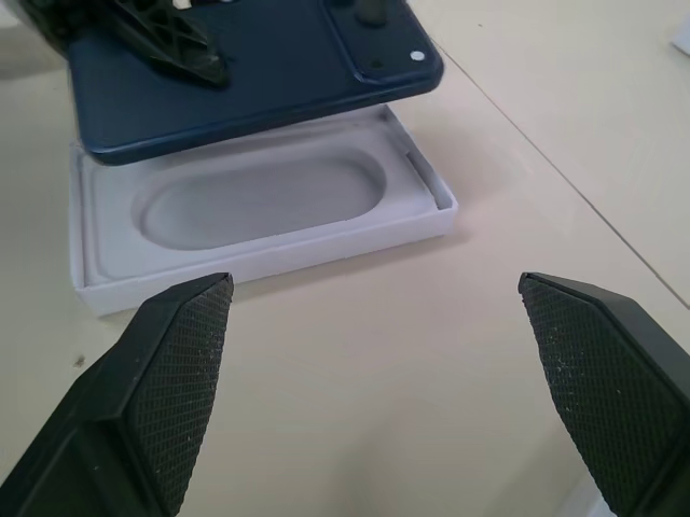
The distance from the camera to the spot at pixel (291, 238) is 202 millimetres.
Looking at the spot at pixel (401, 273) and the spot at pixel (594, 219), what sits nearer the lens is the spot at pixel (401, 273).
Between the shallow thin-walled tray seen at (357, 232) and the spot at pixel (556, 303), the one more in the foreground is the spot at pixel (556, 303).
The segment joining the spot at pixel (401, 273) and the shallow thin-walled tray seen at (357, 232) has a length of 30 millimetres.
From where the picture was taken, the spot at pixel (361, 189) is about 244 millimetres away.
